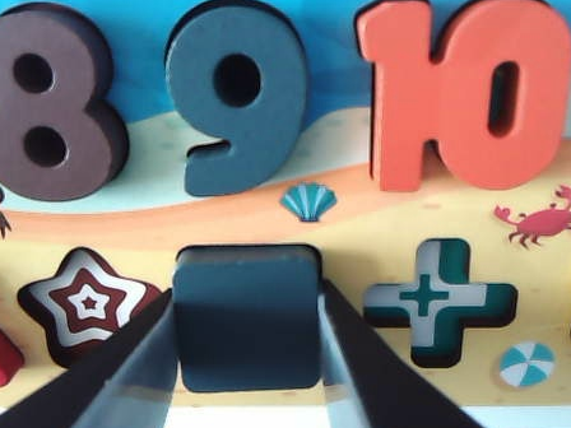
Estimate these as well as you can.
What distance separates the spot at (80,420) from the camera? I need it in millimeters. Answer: 68
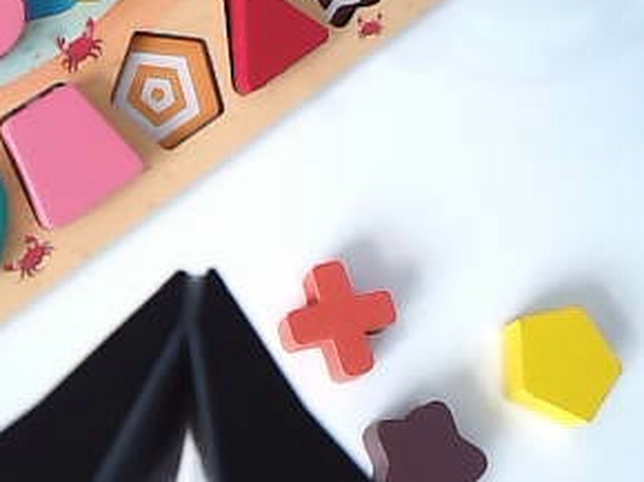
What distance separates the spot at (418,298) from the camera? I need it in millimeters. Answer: 315
